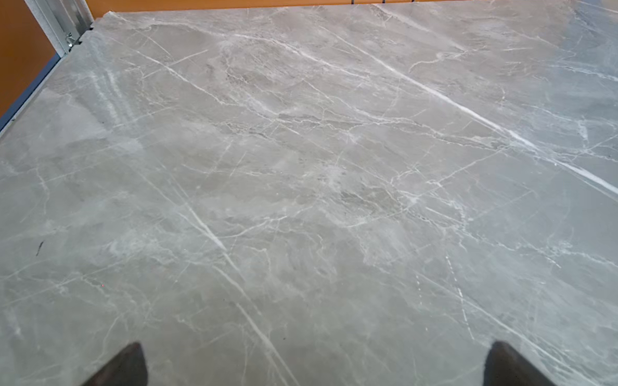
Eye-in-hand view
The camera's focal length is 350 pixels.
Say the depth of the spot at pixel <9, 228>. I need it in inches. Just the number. 8.8
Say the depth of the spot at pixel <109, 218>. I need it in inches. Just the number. 8.8
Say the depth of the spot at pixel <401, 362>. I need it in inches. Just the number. 6.5
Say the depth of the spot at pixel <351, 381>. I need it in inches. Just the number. 6.4
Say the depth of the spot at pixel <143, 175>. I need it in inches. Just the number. 9.5
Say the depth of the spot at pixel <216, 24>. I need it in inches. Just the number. 14.4
